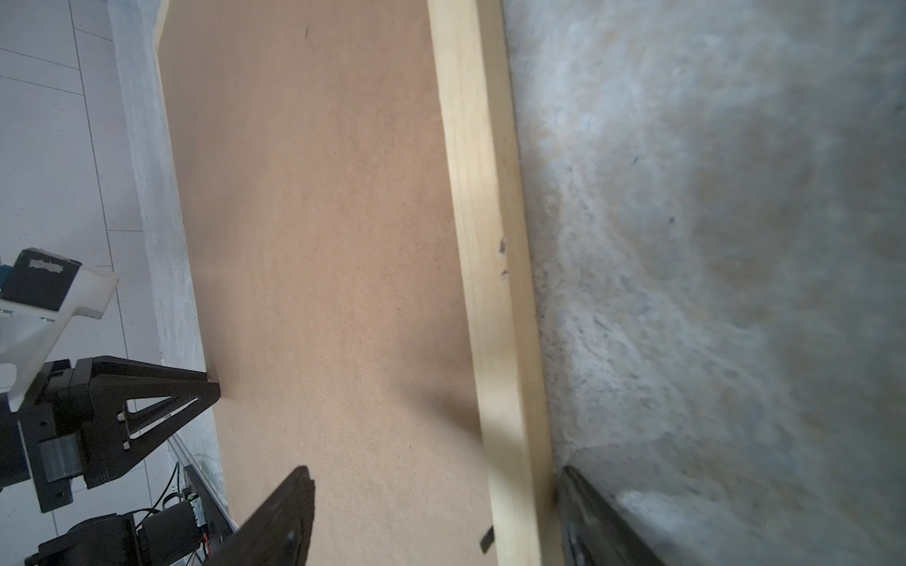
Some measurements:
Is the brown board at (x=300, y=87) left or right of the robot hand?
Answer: left
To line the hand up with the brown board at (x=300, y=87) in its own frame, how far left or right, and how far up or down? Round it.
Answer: 6 cm left, 11 cm up
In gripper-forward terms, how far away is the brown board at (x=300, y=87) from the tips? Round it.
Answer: approximately 12 cm
